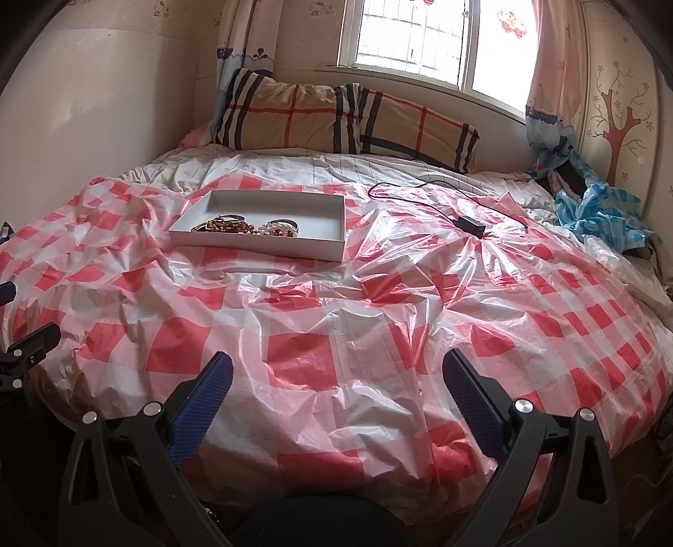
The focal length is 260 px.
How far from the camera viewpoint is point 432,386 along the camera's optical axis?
209 mm

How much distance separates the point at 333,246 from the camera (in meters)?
0.369

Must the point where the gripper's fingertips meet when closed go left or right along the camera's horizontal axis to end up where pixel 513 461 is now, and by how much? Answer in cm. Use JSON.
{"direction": "right", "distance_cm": 4.3}

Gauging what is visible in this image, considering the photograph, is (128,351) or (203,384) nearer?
(203,384)

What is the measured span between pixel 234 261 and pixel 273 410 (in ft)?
0.779

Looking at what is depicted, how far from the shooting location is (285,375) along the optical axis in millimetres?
192

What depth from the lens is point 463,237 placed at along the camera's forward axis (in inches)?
18.12

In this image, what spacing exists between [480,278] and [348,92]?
1015 millimetres

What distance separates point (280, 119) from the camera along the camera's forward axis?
0.897 m

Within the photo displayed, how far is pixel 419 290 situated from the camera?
0.303 metres

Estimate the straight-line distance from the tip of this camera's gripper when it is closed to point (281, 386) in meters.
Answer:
0.080

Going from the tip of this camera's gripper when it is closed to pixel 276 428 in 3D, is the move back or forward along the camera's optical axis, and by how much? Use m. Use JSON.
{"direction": "forward", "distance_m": 0.020}

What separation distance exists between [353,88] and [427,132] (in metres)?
0.383

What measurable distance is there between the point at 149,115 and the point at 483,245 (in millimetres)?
1296

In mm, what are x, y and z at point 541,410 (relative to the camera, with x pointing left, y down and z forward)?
(-196, 124, 167)

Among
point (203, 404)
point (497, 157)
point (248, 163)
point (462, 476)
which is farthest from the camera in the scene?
point (497, 157)

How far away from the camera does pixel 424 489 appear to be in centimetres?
14.0

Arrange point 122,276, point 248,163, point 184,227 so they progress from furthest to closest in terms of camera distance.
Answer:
point 248,163, point 184,227, point 122,276

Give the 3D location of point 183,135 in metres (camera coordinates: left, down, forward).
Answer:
(0.808, -0.765, 1.012)

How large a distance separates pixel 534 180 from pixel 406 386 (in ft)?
4.837

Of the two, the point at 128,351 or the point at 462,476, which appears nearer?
the point at 462,476

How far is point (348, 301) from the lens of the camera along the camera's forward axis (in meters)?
0.304

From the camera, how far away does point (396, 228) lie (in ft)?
1.471

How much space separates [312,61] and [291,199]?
38.51 inches

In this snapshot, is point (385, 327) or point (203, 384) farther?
point (385, 327)

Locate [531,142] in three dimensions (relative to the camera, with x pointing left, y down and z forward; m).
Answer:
(-1.065, -0.771, 0.963)

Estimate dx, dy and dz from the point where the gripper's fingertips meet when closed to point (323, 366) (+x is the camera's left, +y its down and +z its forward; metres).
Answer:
(0.013, 0.033, 0.077)
